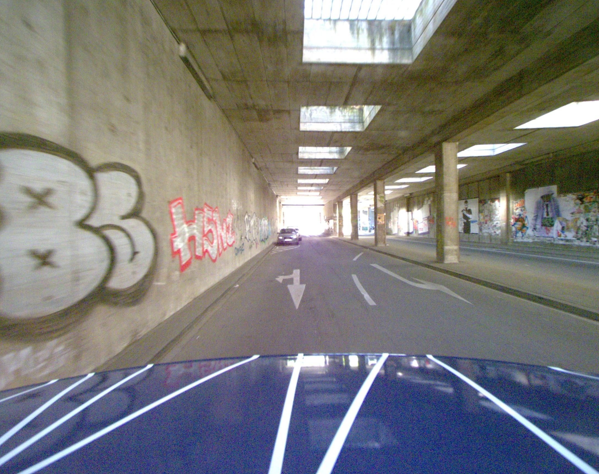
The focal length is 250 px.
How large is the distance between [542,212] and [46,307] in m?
19.2

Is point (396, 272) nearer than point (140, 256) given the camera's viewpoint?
No

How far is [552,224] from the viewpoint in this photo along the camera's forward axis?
512 inches

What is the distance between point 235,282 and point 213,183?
2909 mm

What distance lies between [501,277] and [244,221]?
879cm

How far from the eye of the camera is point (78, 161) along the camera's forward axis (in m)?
2.49

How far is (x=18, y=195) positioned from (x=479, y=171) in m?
20.1

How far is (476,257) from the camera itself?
1171 centimetres

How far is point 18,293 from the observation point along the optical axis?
1979mm

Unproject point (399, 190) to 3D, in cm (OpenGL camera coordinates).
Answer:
(987, 465, -2464)

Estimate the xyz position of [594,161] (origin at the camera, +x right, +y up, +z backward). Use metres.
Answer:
(13.15, 3.34, -10.97)

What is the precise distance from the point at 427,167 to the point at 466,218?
26.4 ft

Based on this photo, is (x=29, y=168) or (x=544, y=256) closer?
(x=29, y=168)

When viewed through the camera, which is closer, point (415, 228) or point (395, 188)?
point (395, 188)

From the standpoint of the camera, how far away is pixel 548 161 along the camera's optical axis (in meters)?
12.7

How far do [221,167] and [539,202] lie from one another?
1673 cm

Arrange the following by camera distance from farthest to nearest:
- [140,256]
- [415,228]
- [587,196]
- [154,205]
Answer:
[415,228], [587,196], [154,205], [140,256]

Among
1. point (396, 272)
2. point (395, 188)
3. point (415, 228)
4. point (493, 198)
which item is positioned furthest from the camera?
point (415, 228)

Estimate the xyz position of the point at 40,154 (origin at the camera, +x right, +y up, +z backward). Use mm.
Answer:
(-2220, 706, -2140)

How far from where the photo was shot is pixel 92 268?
268 centimetres

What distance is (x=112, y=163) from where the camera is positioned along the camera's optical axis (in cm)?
295

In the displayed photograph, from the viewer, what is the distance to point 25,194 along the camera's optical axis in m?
2.02

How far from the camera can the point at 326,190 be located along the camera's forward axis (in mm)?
23881
